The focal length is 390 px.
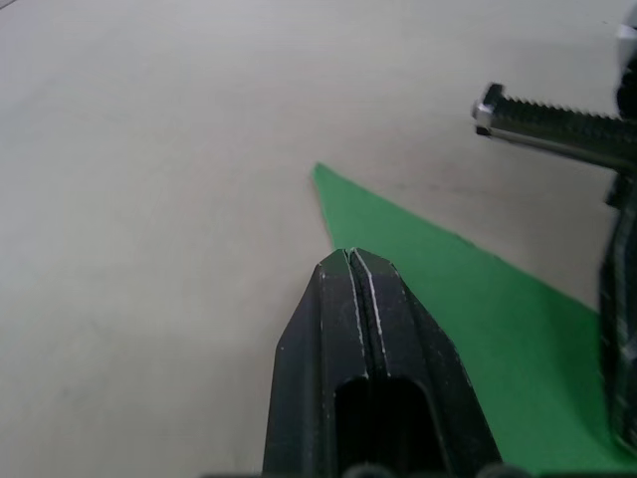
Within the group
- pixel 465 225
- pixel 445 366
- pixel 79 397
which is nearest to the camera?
pixel 445 366

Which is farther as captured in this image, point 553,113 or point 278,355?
point 553,113

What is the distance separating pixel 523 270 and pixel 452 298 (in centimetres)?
2.3

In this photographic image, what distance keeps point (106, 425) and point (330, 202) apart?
7.9 centimetres

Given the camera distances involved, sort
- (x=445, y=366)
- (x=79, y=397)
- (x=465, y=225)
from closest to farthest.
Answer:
(x=445, y=366) < (x=79, y=397) < (x=465, y=225)

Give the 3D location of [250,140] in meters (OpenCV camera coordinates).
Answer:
(-0.024, -0.034, 0.137)

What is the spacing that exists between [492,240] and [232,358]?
0.08 meters

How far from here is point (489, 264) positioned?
0.10m

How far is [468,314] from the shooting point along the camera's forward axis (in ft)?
0.30

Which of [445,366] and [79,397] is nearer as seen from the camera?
[445,366]

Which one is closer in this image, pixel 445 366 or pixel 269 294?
pixel 445 366

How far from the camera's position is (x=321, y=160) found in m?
0.13

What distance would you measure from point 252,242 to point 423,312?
57mm

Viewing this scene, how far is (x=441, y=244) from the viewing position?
0.11 meters

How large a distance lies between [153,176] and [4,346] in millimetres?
61

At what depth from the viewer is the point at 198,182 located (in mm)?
126

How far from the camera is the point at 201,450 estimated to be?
0.261ft

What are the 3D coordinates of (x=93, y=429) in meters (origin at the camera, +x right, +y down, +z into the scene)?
(-0.048, 0.041, 0.083)

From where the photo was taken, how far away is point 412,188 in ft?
0.40

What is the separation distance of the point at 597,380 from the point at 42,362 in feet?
0.42

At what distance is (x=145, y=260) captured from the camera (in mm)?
108

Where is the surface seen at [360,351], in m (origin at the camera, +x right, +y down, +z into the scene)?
(0.006, 0.017, 0.061)

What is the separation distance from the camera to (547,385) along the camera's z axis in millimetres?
83
